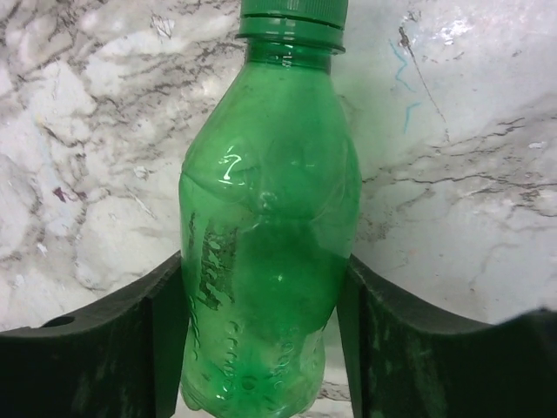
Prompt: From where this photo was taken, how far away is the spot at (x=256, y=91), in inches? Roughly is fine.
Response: The depth of the spot at (x=256, y=91) is 4 inches.

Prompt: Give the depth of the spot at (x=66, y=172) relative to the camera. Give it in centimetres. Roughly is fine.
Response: Relative to the camera, the spot at (x=66, y=172) sits at a depth of 19 centimetres.

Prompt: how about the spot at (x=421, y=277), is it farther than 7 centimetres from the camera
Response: yes

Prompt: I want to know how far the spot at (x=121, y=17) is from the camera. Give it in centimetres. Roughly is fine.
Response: In this image, the depth of the spot at (x=121, y=17) is roughly 15 centimetres.

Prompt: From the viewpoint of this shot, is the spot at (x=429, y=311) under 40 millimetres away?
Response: no

